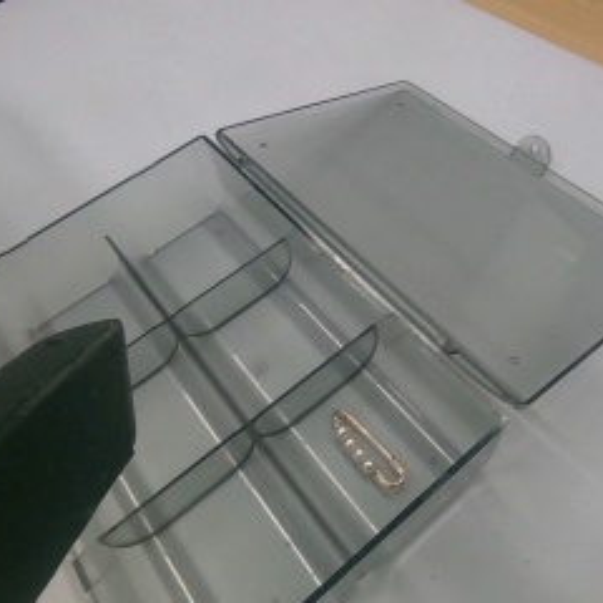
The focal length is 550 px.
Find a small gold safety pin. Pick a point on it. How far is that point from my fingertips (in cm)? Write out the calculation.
Where the fingertips would meet: pixel (382, 333), depth ≈ 11.2 cm
Small gold safety pin: pixel (345, 420), depth ≈ 21.3 cm
Forward = object depth − fingertip depth = 21.3 − 11.2 = 10.1 cm
Right of the fingertips ≈ -0.6 cm
Down from the fingertips ≈ 4.0 cm
Total distance = √(forward² + right² + down²) = √(10.1² + (-0.6)² + 4.0²) = 10.9 cm
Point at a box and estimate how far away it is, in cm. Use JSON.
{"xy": [360, 277], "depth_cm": 19.7}
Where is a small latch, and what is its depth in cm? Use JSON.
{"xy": [528, 154], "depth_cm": 28.0}
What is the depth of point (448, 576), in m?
0.182
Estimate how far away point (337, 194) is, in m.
0.280
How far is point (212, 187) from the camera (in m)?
0.269
